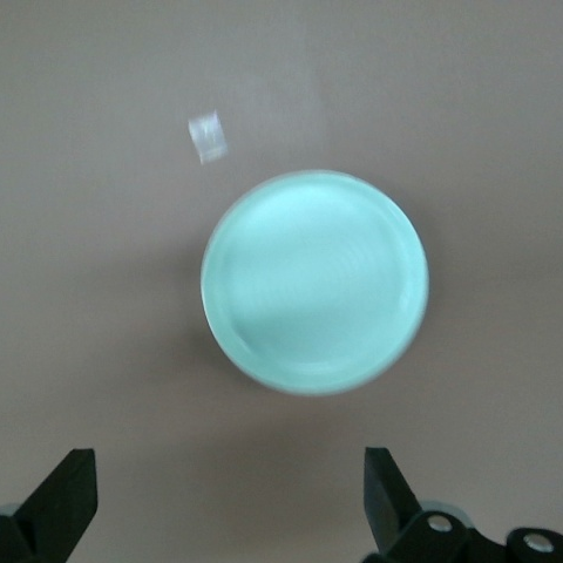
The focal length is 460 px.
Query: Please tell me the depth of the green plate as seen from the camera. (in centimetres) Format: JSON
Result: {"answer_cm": 36.7}
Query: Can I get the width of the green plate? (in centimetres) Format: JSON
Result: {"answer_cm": 18.3}
